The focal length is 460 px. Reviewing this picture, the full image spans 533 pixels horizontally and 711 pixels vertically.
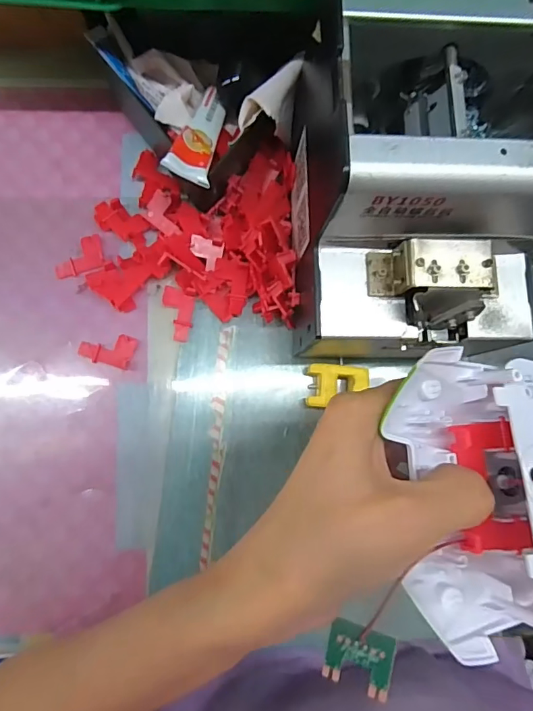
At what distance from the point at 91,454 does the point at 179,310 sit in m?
0.114

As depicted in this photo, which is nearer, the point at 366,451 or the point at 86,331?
the point at 366,451

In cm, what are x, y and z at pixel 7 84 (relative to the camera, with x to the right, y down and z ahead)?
(-19.7, -20.7, 32.7)

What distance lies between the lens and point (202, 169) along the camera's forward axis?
0.870 feet

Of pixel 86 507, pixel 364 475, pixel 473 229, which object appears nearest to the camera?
pixel 364 475

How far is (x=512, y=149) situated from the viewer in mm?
201

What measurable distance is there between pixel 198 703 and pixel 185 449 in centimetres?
15.5

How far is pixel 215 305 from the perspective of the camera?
1.044 ft

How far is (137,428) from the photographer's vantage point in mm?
308

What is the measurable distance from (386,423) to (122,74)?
0.871 feet

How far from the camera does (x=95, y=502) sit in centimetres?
30.2

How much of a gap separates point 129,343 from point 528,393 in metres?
0.236

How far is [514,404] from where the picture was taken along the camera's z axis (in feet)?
0.569

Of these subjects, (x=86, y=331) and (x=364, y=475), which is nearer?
(x=364, y=475)

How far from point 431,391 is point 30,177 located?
1.035 ft

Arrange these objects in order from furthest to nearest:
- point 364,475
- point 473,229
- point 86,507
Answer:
1. point 86,507
2. point 473,229
3. point 364,475

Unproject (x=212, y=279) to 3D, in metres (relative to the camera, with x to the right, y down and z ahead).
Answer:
(-0.038, -0.053, 0.309)

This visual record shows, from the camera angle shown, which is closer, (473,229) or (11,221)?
(473,229)

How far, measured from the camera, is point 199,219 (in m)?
0.309

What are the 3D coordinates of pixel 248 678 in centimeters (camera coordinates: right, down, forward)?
(-1.3, 21.9, 32.1)

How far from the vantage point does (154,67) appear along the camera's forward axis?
298 mm

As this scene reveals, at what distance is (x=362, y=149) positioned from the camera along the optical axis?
0.194 meters

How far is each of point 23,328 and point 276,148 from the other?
221mm
